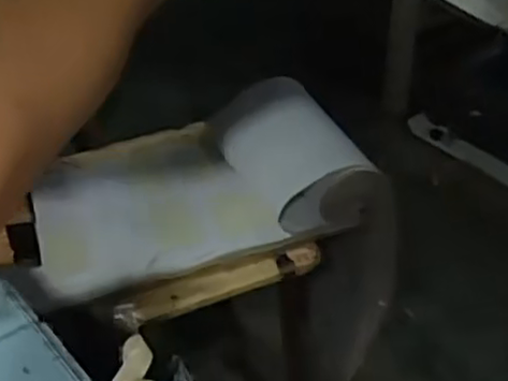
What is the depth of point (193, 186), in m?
0.877
